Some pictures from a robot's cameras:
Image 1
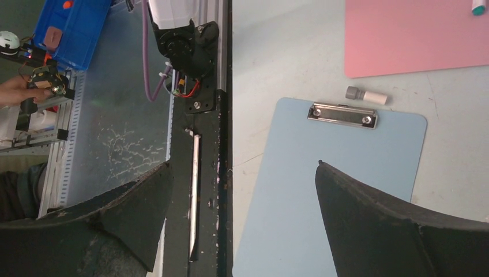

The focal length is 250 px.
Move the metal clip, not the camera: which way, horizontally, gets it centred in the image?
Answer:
Left
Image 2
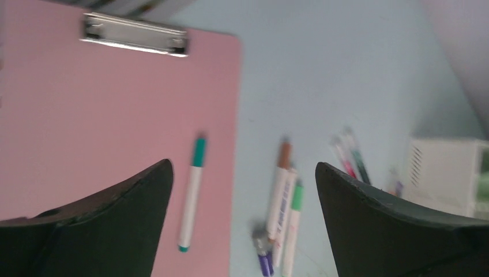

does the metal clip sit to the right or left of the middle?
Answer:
Left
